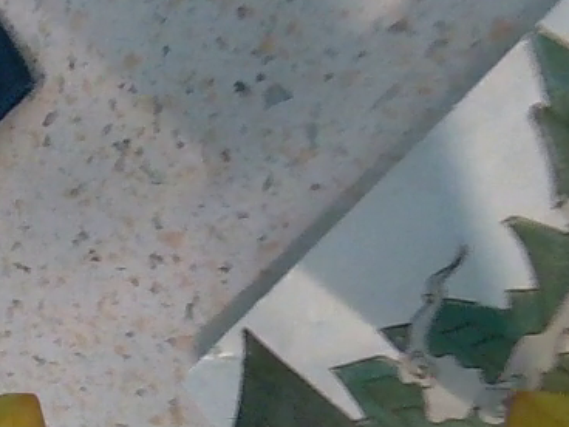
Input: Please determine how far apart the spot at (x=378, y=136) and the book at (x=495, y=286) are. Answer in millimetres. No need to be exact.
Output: 31 millimeters
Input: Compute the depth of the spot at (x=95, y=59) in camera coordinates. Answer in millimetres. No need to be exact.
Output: 124 millimeters
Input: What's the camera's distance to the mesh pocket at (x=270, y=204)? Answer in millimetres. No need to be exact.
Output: No mesh pocket in view
